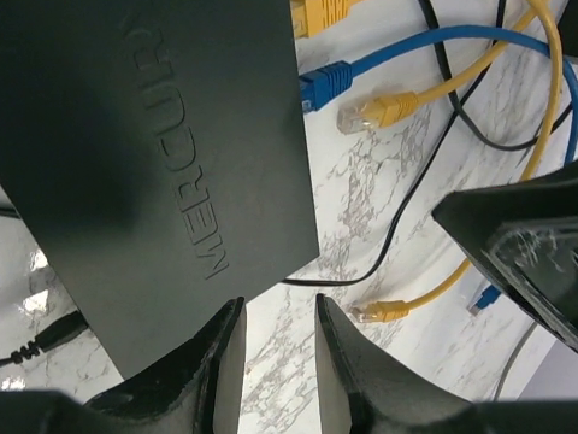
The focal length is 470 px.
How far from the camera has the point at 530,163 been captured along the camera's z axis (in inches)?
14.04

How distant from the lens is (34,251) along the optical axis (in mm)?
162

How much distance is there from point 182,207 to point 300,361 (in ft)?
0.59

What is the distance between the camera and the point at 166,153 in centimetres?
14.7

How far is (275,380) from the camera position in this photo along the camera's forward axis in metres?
0.29

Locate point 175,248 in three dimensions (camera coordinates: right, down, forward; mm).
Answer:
(-40, 11, 165)

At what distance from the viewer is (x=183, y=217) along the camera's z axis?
0.16 m

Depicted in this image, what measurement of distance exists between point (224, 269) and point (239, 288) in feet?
0.05

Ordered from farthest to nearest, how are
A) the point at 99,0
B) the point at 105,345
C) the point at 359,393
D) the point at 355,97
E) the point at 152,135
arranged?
1. the point at 355,97
2. the point at 105,345
3. the point at 152,135
4. the point at 99,0
5. the point at 359,393

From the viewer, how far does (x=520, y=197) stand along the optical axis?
0.682 ft

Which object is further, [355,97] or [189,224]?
[355,97]

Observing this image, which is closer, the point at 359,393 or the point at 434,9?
the point at 359,393

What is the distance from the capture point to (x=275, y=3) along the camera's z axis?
14.9 cm

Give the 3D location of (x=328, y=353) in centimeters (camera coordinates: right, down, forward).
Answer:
(0.8, 2.9, 9.9)

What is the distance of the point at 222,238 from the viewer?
0.578 ft

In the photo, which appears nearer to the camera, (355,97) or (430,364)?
(355,97)

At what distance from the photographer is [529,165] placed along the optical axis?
1.171 ft

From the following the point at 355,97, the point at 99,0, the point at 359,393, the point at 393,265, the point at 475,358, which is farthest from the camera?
the point at 475,358

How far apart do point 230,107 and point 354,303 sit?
0.19 m

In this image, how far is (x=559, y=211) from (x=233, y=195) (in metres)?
0.15

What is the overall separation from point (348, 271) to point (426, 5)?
151 mm

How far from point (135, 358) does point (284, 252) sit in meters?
0.07

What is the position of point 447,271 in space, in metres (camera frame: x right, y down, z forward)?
(0.129, 0.045, 0.384)
